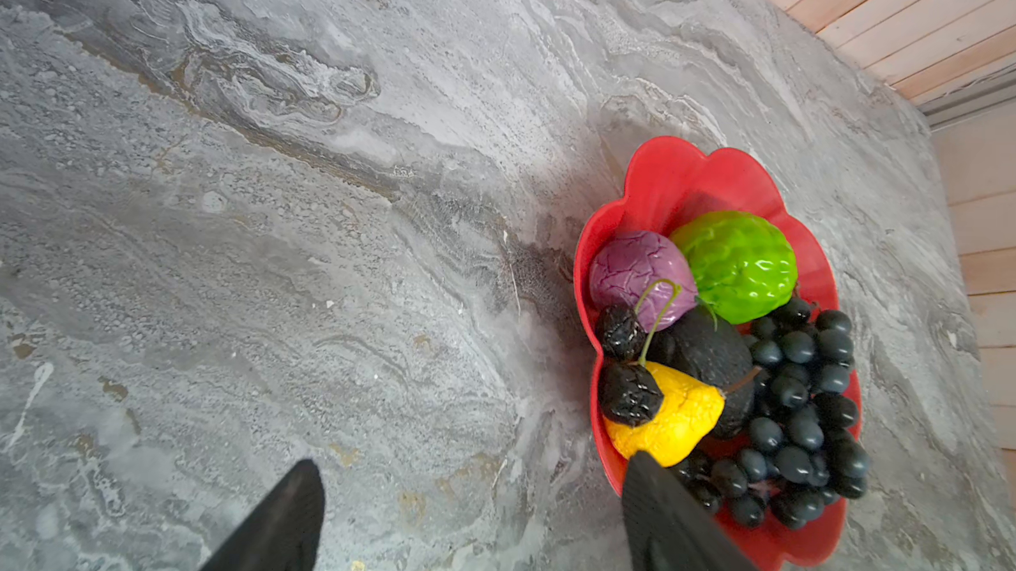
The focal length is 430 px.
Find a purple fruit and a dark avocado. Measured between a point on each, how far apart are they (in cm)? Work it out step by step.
Purple fruit: at (640, 258), depth ~ 24.0 cm
Dark avocado: at (699, 345), depth ~ 25.0 cm
Difference in the image plane ~ 6.1 cm
Depth difference = 25.0 - 24.0 = 1.0 cm
Total distance = sqrt(difference in the image plane**2 + depth difference**2) = sqrt(6.1**2 + 1.0**2) = 6.2 cm
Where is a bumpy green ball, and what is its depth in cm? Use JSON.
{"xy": [737, 252], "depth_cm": 26.8}
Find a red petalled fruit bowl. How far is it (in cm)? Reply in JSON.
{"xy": [682, 183], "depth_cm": 30.4}
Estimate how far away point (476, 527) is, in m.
0.224
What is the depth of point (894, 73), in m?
0.622
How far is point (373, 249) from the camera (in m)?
0.233
